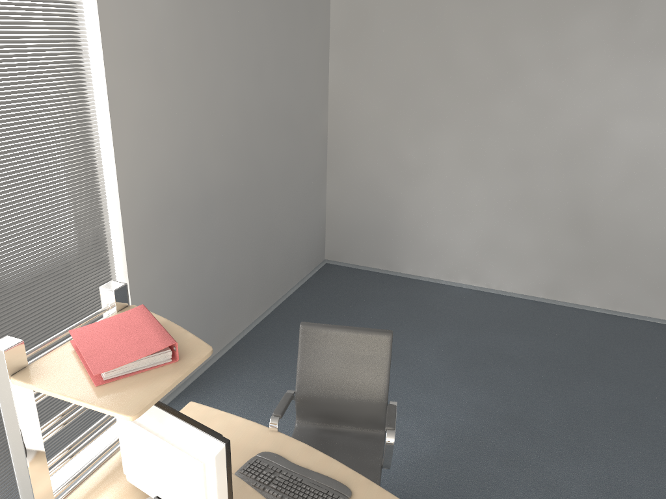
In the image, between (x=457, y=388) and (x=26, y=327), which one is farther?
(x=457, y=388)

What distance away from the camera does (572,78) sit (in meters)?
5.00

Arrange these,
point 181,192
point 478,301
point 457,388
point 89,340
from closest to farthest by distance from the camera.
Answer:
point 89,340
point 181,192
point 457,388
point 478,301

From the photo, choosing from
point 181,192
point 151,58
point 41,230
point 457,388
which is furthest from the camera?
point 457,388

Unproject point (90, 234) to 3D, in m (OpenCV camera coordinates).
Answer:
(-1.36, -0.09, 3.24)

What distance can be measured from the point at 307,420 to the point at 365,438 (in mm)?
325

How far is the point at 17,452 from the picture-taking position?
1884 mm

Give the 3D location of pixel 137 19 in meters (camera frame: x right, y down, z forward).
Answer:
(-1.09, -1.28, 3.22)

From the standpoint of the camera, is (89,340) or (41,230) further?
(41,230)

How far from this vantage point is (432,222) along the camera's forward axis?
5.91 meters

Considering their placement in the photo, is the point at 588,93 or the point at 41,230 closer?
the point at 41,230

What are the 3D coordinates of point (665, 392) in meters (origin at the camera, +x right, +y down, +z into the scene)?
(2.49, 1.07, 4.32)

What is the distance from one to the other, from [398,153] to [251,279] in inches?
79.3

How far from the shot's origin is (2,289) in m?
2.77

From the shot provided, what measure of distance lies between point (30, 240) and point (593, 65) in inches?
177

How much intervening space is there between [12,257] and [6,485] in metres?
1.20

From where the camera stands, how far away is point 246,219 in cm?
473

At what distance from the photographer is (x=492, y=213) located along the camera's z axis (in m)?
5.65

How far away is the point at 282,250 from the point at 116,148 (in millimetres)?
2424

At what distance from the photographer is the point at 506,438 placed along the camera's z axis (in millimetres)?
3785

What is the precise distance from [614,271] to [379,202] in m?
2.35

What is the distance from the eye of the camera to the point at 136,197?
3.44 meters

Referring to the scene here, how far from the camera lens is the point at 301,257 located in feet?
19.4
